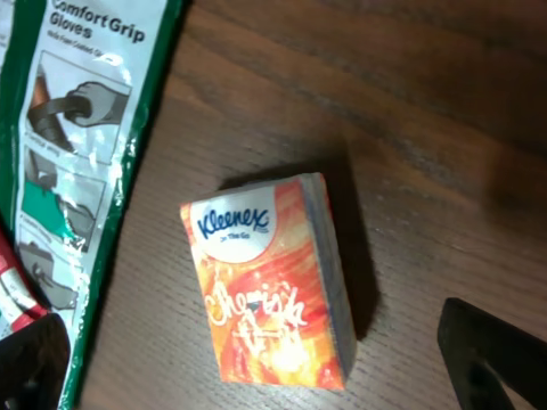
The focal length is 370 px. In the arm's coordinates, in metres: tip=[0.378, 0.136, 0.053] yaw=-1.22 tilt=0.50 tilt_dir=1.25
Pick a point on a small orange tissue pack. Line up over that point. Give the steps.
Small orange tissue pack: at (261, 234)
Going straight down, the gripper lands at: (283, 295)
Gap right in the picture: about -0.008 m
Gap up in the picture: about 0.020 m
Picture right, in the arm's axes = (cos(yaw), sin(yaw)) = (cos(-1.22), sin(-1.22)) = (0.344, -0.939)
Picture up, in the arm's axes = (-sin(yaw), cos(yaw)) = (0.939, 0.344)
Move = gap right * picture right + gap up * picture up = -0.008 * (0.344, -0.939) + 0.020 * (0.939, 0.344) = (0.016, 0.014) m
Target = tip + move = (0.378, 0.136) + (0.016, 0.014) = (0.394, 0.150) m
Length of the move = sqrt(0.016^2 + 0.014^2) = 0.021 m
Lined up to begin with (within 0.02 m)? 0.021 >= 0.02, so no
